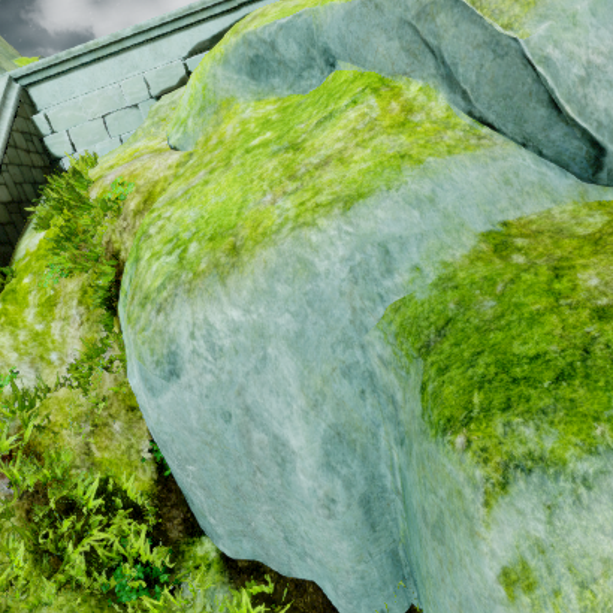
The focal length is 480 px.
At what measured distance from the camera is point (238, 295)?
350 cm

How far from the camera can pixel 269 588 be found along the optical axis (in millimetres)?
4010

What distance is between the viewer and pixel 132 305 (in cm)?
419

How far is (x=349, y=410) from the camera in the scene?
347cm

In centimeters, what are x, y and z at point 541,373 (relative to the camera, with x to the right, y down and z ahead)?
(121, 33, 255)

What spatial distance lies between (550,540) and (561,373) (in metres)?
0.77

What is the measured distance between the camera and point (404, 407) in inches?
125

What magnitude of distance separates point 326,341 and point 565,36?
2582 mm

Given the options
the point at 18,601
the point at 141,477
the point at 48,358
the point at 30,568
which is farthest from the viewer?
the point at 48,358

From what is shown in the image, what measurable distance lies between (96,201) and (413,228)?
430 centimetres

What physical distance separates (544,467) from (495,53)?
275 centimetres

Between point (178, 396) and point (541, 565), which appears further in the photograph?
point (178, 396)

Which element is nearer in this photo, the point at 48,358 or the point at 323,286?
the point at 323,286

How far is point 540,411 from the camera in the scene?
7.97 ft

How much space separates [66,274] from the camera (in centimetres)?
571

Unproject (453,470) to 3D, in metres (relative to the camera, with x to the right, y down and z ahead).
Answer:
(0.72, 0.80, 2.46)

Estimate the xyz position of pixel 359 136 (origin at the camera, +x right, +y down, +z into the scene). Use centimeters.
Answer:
(44, -144, 396)

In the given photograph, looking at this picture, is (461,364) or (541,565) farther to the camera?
(461,364)

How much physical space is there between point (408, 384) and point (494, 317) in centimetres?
67

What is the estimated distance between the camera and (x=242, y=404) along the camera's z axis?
3.58 metres

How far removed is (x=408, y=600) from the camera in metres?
3.85

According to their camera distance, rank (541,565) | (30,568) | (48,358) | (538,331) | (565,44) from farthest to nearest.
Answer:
(48,358)
(30,568)
(565,44)
(538,331)
(541,565)

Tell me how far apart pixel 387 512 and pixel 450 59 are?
139 inches
